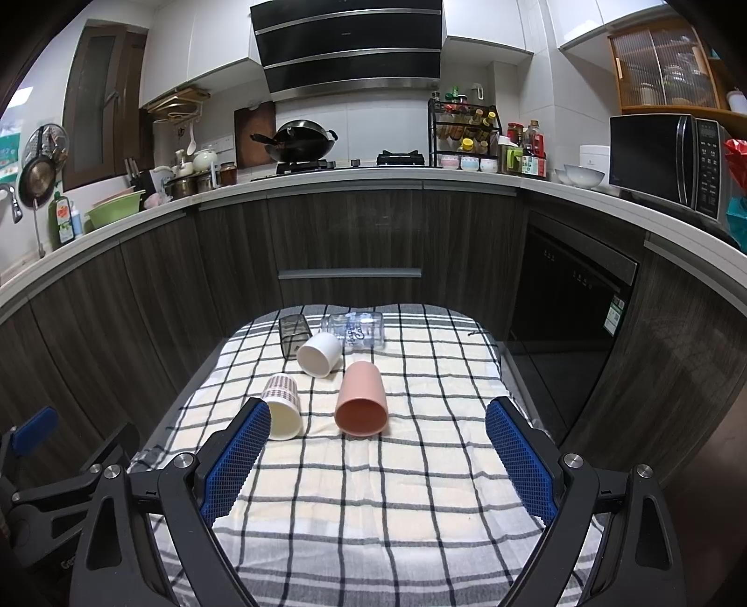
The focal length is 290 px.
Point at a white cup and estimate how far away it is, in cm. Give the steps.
Pixel: (320, 353)
Opposite edges: (304, 371), (336, 337)
Span in the image = √((336 - 304)² + (371 - 337)²) = 47 px
Real span ≈ 8.5 cm
Depth = focal length × real span / span in the image = 290 × 8.5 / 47 = 52.4 cm
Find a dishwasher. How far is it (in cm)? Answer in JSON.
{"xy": [574, 283], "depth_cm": 65.6}
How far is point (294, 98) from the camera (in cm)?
120.9
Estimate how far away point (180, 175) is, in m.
1.246
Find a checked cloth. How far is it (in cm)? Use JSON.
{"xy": [413, 515], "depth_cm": 28.0}
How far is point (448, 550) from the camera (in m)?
0.234
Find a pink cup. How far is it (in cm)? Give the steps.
Pixel: (362, 412)
Opposite edges: (338, 398), (385, 398)
Span in the image = 385 - 338 = 47 px
Real span ≈ 6.3 cm
Depth = focal length × real span / span in the image = 290 × 6.3 / 47 = 38.9 cm
